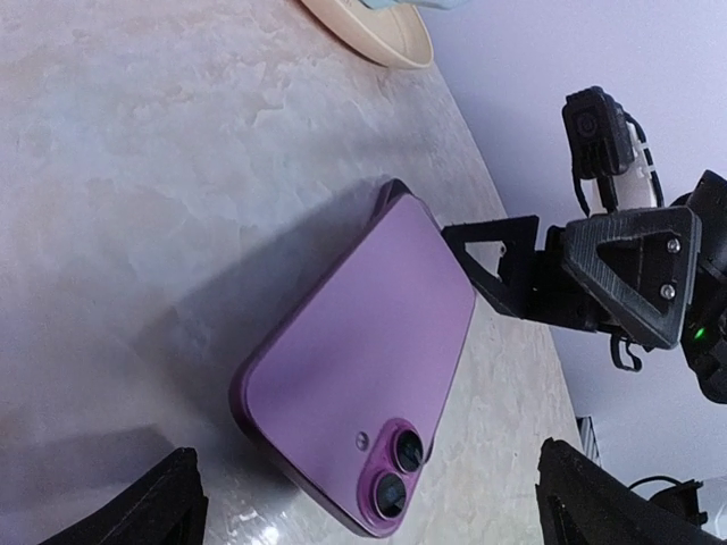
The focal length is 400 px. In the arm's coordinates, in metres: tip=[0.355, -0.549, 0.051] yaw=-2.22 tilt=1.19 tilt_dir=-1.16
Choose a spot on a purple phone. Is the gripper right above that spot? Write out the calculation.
Purple phone: at (339, 396)
Where the gripper would land: (334, 471)
Error right in the picture ≈ 0.002 m
Error up in the picture ≈ 0.022 m
Picture right, in the arm's axes = (cos(yaw), sin(yaw)) = (cos(-2.22), sin(-2.22)) = (-0.605, -0.797)
Picture up, in the arm's axes = (-sin(yaw), cos(yaw)) = (0.797, -0.605)
Move = error right · picture right + error up · picture up = 0.002 · (-0.605, -0.797) + 0.022 · (0.797, -0.605) = (0.016, -0.015) m
New position = tip + move = (0.355, -0.549) + (0.016, -0.015) = (0.371, -0.564) m
Distance to move = √(0.016² + (-0.015)²) = 0.022 m
Lined up (within 0.02 m)? 0.022 ≥ 0.02, so no
